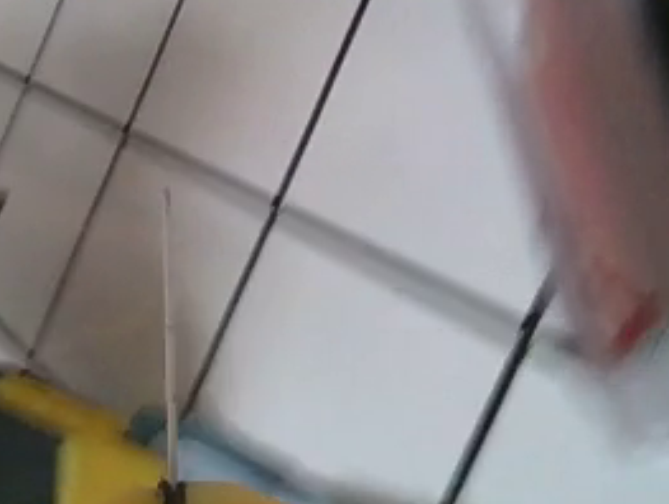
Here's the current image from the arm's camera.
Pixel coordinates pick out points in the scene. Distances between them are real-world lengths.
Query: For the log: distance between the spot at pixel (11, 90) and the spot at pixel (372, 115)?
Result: The actual distance between the spot at pixel (11, 90) and the spot at pixel (372, 115) is close to 9.6 inches.
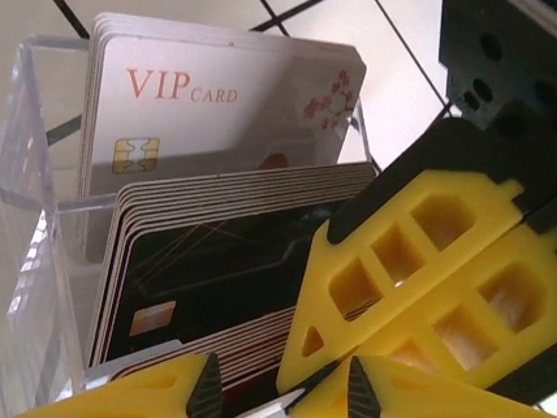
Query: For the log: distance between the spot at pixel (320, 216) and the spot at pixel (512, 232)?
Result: The actual distance between the spot at pixel (320, 216) and the spot at pixel (512, 232) is close to 2.0 inches.
